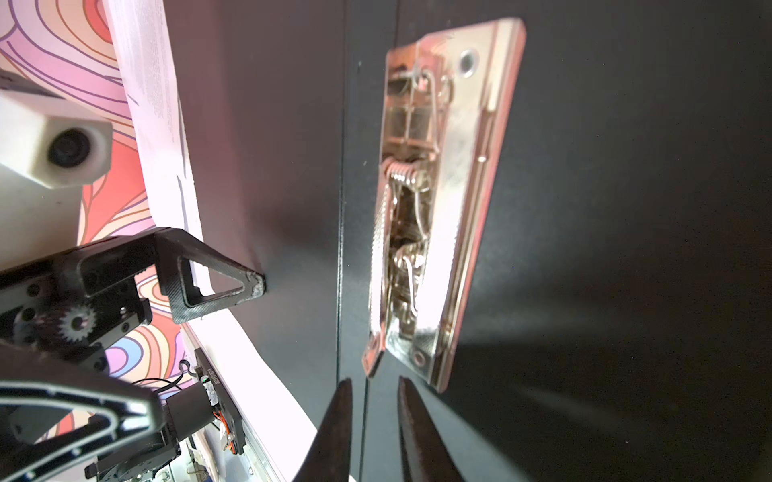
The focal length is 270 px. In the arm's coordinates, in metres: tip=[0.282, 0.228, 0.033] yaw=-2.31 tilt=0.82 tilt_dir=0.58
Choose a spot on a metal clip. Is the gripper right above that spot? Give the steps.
Metal clip: pixel (434, 188)
Spot straight below the gripper: (401, 368)
Error right in the image ~ 0.012 m
Error up in the image ~ 0.067 m
Image right, in the arm's axes = (cos(yaw), sin(yaw)) = (cos(-2.31), sin(-2.31)) = (-0.674, -0.739)
Image up, in the arm's axes = (-sin(yaw), cos(yaw)) = (0.739, -0.674)
Move = error right * image right + error up * image up = 0.012 * (-0.674, -0.739) + 0.067 * (0.739, -0.674) = (0.041, -0.054) m
New position = tip + move = (0.282, 0.228) + (0.041, -0.054) = (0.323, 0.174) m
Length of the move = sqrt(0.041**2 + (-0.054)**2) = 0.068 m
Lined up (within 0.02 m)? 0.068 >= 0.02, so no
